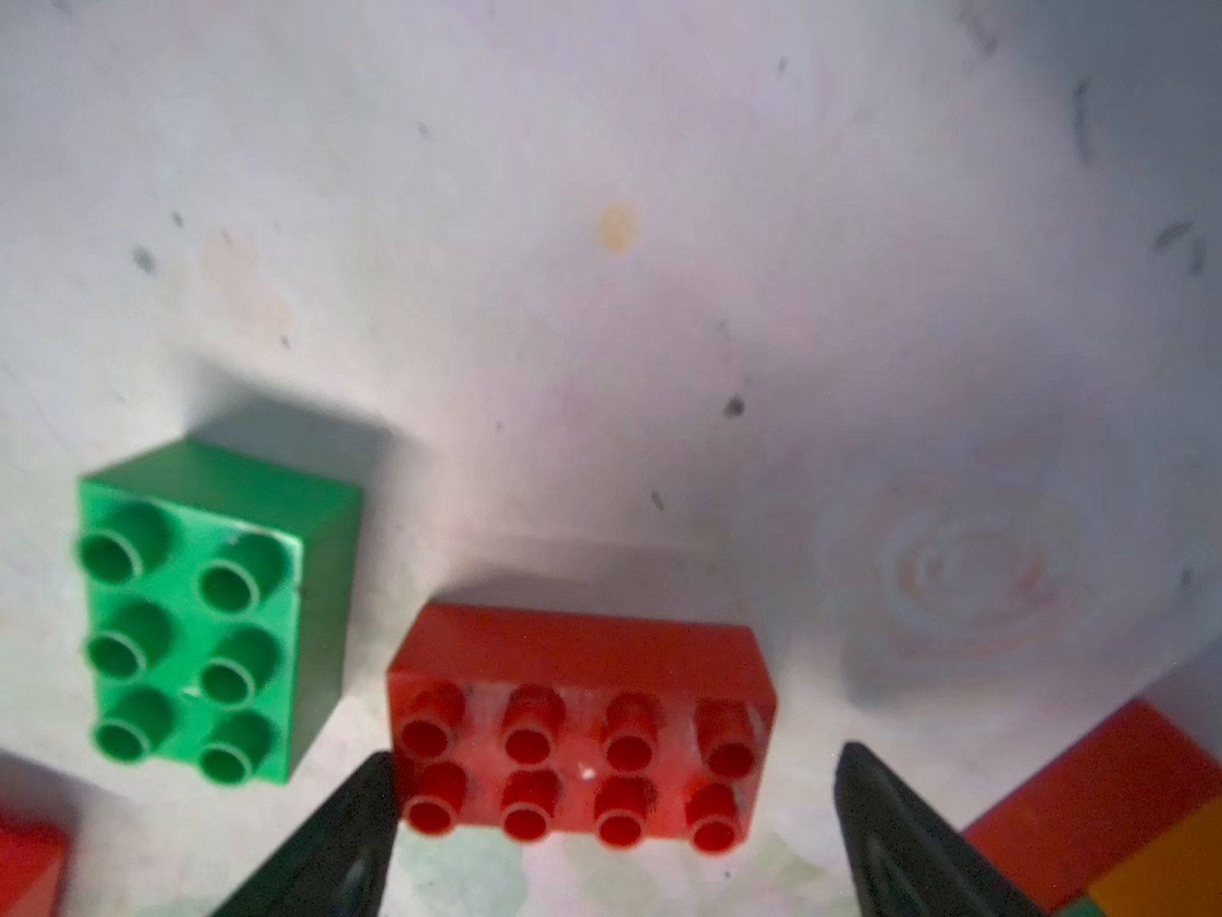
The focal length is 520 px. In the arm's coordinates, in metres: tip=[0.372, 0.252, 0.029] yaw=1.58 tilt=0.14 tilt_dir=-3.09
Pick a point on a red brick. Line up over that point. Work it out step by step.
Red brick: at (580, 740)
Spot straight below the gripper: (606, 769)
Error right in the picture: about -0.005 m
Error up in the picture: about 0.010 m
Picture right, in the arm's axes = (cos(yaw), sin(yaw)) = (cos(1.58), sin(1.58)) = (-0.009, 1.000)
Picture up, in the arm's axes = (-sin(yaw), cos(yaw)) = (-1.000, -0.009)
Move = error right * picture right + error up * picture up = -0.005 * (-0.009, 1.000) + 0.010 * (-1.000, -0.009) = (-0.010, -0.005) m
New position = tip + move = (0.372, 0.252) + (-0.010, -0.005) = (0.362, 0.247) m
Length of the move = sqrt((-0.010)^2 + (-0.005)^2) = 0.011 m
Lined up to begin with (within 0.02 m)? 0.011 < 0.02, so yes
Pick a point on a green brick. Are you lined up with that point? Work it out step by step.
Green brick: at (211, 627)
Spot straight below the gripper: (606, 769)
Error right in the picture: about -0.063 m
Error up in the picture: about 0.031 m
Picture right, in the arm's axes = (cos(yaw), sin(yaw)) = (cos(1.58), sin(1.58)) = (-0.009, 1.000)
Picture up, in the arm's axes = (-sin(yaw), cos(yaw)) = (-1.000, -0.009)
Move = error right * picture right + error up * picture up = -0.063 * (-0.009, 1.000) + 0.031 * (-1.000, -0.009) = (-0.030, -0.063) m
New position = tip + move = (0.372, 0.252) + (-0.030, -0.063) = (0.342, 0.189) m
Length of the move = sqrt((-0.030)^2 + (-0.063)^2) = 0.070 m
Lined up (within 0.02 m)? 0.070 >= 0.02, so no
